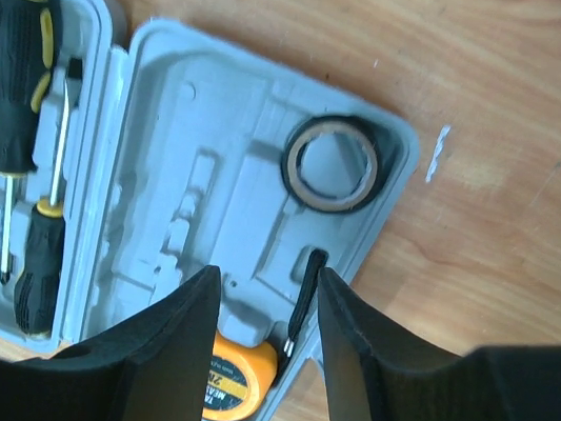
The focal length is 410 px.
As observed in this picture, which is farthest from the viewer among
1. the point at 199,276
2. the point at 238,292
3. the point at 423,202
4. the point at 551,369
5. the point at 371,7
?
the point at 238,292

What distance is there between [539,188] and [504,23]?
2.83 inches

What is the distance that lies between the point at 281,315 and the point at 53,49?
0.16 metres

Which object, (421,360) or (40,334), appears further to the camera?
(40,334)

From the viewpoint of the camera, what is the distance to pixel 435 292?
207 millimetres

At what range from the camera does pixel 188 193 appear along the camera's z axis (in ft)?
0.65

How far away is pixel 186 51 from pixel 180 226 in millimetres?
81

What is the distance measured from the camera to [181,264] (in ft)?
0.68

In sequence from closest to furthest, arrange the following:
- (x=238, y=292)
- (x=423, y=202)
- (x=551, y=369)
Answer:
(x=551, y=369)
(x=423, y=202)
(x=238, y=292)

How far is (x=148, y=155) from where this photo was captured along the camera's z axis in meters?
0.20

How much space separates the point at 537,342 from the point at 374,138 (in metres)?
0.14

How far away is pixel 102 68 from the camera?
0.17 meters

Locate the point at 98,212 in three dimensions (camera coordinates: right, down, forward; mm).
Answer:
(-86, 1, 193)

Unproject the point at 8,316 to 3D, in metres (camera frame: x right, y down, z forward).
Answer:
(-0.161, 0.063, 0.241)

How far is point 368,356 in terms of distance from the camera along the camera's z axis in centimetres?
7.0

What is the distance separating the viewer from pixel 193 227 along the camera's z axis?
202 millimetres

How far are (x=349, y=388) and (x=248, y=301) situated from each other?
13.6cm

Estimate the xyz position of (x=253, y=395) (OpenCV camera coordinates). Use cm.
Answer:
(-1.5, 10.0, 21.8)

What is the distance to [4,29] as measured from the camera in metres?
0.16

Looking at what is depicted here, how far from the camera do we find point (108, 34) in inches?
6.33

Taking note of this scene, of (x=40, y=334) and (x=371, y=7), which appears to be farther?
(x=40, y=334)

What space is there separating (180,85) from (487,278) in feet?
0.56
